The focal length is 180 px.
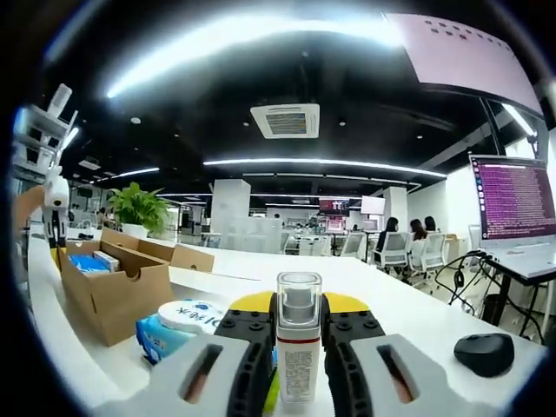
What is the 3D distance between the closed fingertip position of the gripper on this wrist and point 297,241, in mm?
3270

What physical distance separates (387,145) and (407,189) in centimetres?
289.0

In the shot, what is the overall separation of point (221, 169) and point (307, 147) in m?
2.534

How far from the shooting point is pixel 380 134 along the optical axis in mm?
2879

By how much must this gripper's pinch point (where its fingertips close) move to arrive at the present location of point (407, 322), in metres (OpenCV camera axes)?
(0.188, 0.137, 0.098)

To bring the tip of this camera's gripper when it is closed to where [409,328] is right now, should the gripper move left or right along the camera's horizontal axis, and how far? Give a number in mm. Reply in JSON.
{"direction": "right", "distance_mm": 179}

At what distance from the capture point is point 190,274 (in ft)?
1.603

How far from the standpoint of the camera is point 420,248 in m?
2.250

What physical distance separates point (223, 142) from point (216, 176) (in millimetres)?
1827

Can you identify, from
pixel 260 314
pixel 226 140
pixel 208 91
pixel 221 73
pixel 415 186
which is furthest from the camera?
pixel 415 186

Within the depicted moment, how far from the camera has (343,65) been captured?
1.562 metres

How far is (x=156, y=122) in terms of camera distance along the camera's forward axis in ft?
7.705

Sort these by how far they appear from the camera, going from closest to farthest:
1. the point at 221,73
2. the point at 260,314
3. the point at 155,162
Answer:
the point at 260,314
the point at 221,73
the point at 155,162

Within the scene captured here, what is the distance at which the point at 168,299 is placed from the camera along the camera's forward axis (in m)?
0.220

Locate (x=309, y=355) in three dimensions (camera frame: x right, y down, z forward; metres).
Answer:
(0.011, 0.090, 0.087)

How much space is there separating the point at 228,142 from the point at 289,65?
7.042ft

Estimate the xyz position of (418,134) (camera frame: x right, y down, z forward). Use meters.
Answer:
(2.386, -1.467, 2.632)

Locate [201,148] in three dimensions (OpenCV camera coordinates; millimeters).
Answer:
(-2004, -1399, 3500)

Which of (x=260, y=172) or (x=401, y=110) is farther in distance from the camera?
(x=260, y=172)

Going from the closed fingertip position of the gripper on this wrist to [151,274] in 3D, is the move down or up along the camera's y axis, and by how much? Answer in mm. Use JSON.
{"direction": "down", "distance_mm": 35}

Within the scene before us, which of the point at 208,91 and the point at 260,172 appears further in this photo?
the point at 260,172

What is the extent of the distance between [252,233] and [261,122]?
2005mm

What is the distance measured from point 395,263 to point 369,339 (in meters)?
2.969

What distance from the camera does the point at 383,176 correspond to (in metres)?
4.808

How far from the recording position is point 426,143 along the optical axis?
2876 mm

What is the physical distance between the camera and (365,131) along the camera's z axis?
2871 mm
